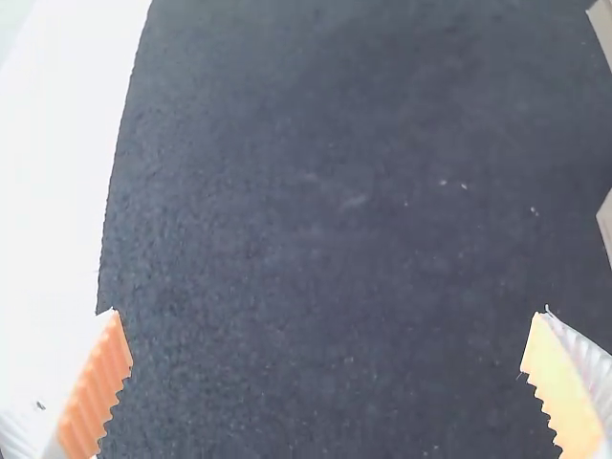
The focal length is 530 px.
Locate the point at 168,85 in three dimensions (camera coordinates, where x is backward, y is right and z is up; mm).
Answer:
(-492, -163, 155)

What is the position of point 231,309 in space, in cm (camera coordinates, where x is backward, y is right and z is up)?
(-37.7, -7.1, -5.1)

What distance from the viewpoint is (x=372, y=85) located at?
461mm

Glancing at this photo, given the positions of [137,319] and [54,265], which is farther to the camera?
[54,265]

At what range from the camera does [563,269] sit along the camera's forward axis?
0.364 metres

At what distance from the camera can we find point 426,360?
0.346 m

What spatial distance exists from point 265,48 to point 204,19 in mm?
104

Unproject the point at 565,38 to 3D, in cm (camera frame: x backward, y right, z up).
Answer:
(-47.6, 25.4, 21.6)

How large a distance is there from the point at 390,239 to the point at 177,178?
0.189 meters

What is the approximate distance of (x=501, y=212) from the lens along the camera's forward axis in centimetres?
39.0

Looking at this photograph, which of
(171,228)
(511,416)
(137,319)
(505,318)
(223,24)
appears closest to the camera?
(511,416)

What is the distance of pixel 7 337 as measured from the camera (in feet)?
1.290

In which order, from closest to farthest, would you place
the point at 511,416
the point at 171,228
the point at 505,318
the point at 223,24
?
the point at 511,416, the point at 505,318, the point at 171,228, the point at 223,24

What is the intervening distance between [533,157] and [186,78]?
338mm

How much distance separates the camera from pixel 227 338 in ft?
1.204

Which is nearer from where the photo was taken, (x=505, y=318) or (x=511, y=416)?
(x=511, y=416)

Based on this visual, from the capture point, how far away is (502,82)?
45.1 centimetres

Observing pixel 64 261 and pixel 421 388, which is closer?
pixel 421 388

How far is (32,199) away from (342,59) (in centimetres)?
34.4

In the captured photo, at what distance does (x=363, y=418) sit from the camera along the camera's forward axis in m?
0.332

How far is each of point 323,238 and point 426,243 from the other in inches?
3.03

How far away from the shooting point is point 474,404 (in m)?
0.328

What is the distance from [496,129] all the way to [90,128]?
0.401 m
